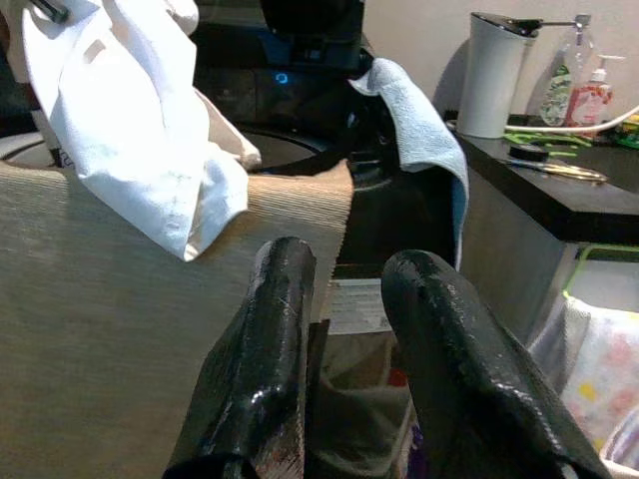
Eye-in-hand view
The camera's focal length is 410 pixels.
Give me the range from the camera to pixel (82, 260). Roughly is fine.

Approximately 27cm.

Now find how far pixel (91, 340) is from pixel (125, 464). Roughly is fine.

That's roughly 13cm.

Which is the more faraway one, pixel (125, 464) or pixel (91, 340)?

Pixel (125, 464) lies farther out.

